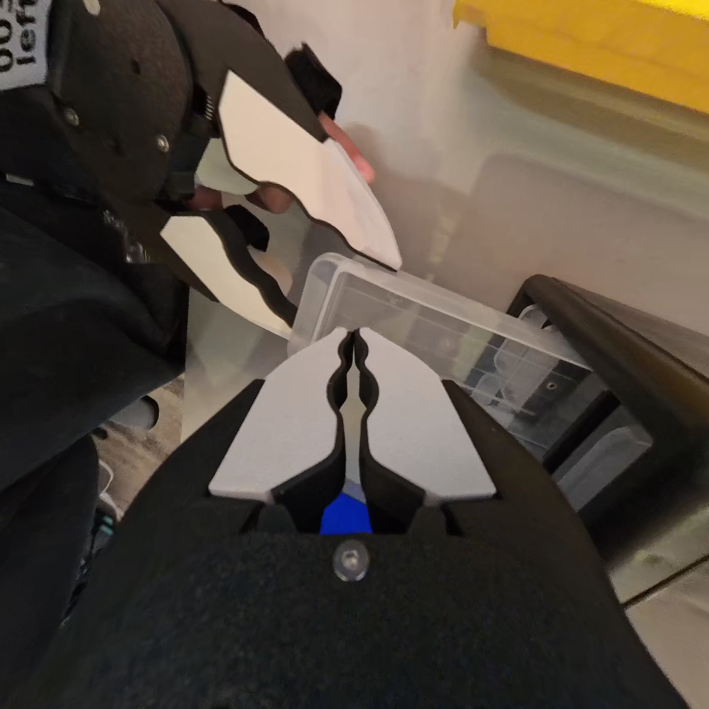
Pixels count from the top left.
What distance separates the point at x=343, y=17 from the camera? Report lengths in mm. 215 millimeters
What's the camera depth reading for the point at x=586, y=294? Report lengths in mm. 213 millimeters
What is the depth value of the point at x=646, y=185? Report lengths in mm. 201 millimeters
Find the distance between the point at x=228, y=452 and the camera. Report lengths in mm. 72 millimeters
